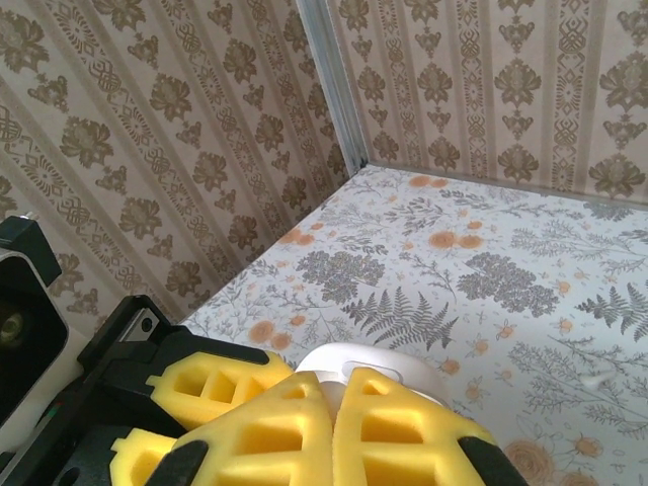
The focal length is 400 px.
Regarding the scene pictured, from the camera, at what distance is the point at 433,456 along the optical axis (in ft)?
0.192

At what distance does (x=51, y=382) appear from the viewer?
0.429ft

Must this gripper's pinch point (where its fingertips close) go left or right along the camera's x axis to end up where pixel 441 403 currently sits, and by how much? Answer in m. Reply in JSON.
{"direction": "right", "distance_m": 0.028}

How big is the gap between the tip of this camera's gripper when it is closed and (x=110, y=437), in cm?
7.3

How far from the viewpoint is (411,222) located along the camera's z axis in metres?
0.666

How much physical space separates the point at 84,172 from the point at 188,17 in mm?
283

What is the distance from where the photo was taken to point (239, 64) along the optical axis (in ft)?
2.226

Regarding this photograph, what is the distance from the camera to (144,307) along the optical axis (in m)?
0.167

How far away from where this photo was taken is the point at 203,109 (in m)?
0.656

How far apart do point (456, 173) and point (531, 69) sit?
23.2 centimetres

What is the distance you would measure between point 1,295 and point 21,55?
0.543 metres

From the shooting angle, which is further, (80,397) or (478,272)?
(478,272)

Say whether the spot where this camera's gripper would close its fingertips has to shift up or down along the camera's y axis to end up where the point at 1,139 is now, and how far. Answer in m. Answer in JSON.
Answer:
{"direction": "up", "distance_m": 0.165}

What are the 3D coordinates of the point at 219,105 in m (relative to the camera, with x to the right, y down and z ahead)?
(-0.184, -0.234, 0.674)

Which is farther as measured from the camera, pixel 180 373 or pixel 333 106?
pixel 333 106

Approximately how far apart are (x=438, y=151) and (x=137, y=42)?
0.545 m

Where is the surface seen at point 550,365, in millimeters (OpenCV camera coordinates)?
(235, 128, 411)

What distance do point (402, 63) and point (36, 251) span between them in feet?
2.315

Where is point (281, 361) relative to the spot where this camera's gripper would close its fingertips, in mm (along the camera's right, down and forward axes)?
(-17, 6, 43)

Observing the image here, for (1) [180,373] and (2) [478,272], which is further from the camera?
(2) [478,272]

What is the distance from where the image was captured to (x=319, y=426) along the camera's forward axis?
6.7 centimetres

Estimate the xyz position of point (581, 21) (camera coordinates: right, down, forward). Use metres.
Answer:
(0.319, -0.276, 0.489)

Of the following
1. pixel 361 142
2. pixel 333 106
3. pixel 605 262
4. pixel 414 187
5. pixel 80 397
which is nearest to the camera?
pixel 80 397

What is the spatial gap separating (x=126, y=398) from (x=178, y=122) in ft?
1.923

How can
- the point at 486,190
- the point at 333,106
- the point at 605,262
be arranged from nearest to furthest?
the point at 605,262, the point at 486,190, the point at 333,106

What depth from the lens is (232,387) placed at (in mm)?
133

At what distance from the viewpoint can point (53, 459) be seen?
0.114 metres
